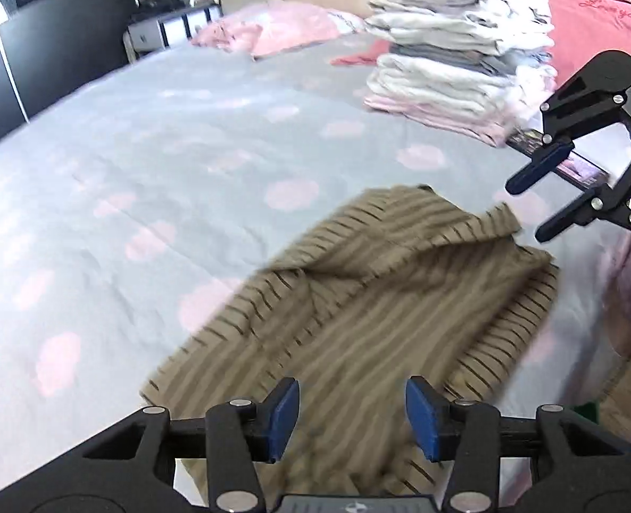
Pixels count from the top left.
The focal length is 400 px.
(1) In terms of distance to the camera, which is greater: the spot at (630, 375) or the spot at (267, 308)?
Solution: the spot at (630, 375)
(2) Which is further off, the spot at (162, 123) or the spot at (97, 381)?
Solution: the spot at (162, 123)
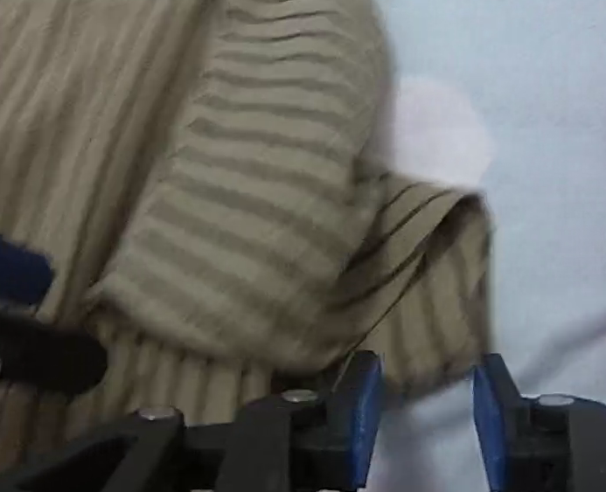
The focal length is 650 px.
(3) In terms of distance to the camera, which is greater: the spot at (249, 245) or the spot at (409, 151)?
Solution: the spot at (409, 151)
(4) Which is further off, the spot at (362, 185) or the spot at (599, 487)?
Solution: the spot at (362, 185)
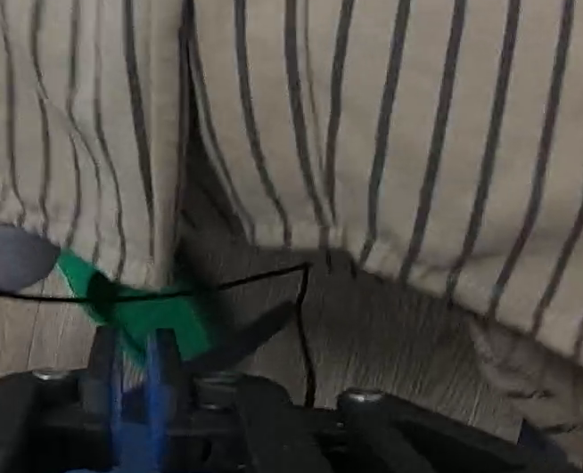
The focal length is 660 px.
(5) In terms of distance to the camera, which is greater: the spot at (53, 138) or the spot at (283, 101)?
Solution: the spot at (53, 138)
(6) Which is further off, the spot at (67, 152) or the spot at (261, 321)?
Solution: the spot at (261, 321)
